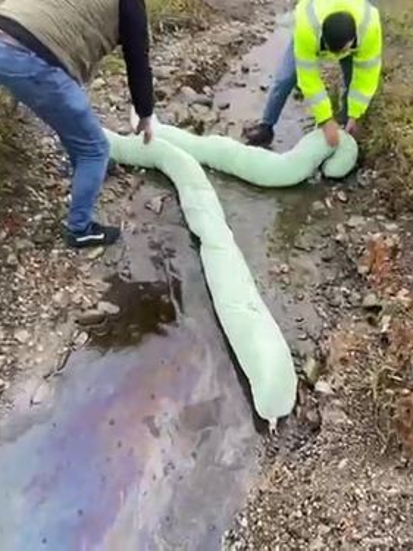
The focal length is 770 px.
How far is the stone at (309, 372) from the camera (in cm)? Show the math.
Endpoints: (312, 355), (309, 383)
Actual span ≈ 14.1 cm
Span in the image = √((312 - 309)² + (383 - 355)²) = 28 px
Distance from the camera = focal length · actual span / span in the image = 770 · 14.1 / 28 = 387.8 cm
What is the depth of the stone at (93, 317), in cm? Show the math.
Endpoints: (75, 320), (107, 314)
Actual span ≈ 16.9 cm
Span in the image = √((107 - 75)² + (320 - 314)²) = 33 px
Distance from the camera = focal length · actual span / span in the image = 770 · 16.9 / 33 = 394.3 cm
